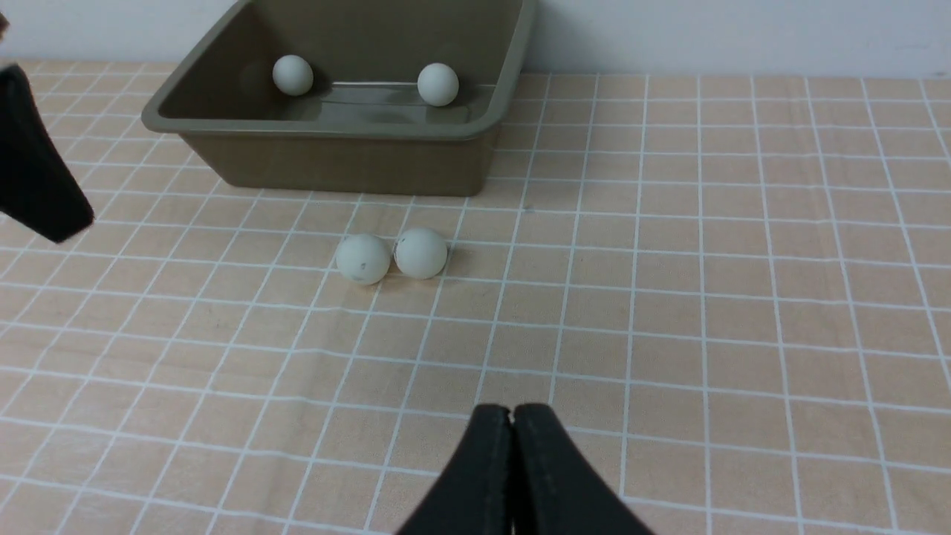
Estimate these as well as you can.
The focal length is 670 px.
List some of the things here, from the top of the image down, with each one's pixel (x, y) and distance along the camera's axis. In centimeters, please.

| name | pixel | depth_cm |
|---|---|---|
| white ball | [292, 74] | 67.9 |
| white ball | [437, 83] | 64.9 |
| brown open box | [489, 135] | 52.5 |
| white ball | [421, 253] | 49.6 |
| white ball | [364, 259] | 50.0 |

